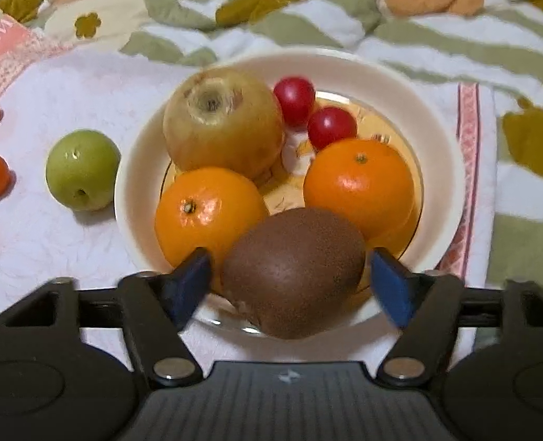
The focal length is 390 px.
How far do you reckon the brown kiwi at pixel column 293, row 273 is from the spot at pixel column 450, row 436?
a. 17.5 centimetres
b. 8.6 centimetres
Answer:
b
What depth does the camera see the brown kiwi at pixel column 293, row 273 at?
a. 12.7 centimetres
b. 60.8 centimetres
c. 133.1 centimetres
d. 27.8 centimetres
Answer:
a
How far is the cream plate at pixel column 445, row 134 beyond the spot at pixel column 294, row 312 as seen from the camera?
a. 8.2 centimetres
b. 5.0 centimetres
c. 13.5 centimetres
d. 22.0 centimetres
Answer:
a
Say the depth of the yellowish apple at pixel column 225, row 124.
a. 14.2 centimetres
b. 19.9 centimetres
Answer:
b
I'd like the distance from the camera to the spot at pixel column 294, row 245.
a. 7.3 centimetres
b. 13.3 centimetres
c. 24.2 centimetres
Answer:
b
